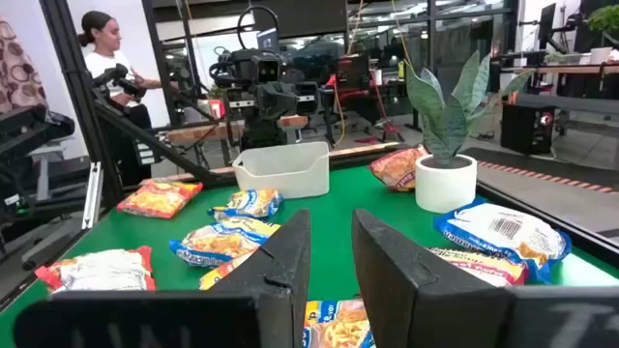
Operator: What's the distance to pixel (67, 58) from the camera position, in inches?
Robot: approx. 24.1 inches
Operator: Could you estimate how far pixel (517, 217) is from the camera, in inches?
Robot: approx. 14.6 inches
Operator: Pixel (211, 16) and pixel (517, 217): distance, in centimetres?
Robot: approx. 447.4 centimetres
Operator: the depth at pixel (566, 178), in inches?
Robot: approx. 105.3 inches
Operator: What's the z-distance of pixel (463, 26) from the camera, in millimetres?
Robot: approx. 4540 millimetres
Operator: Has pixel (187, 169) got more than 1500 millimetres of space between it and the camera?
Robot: no
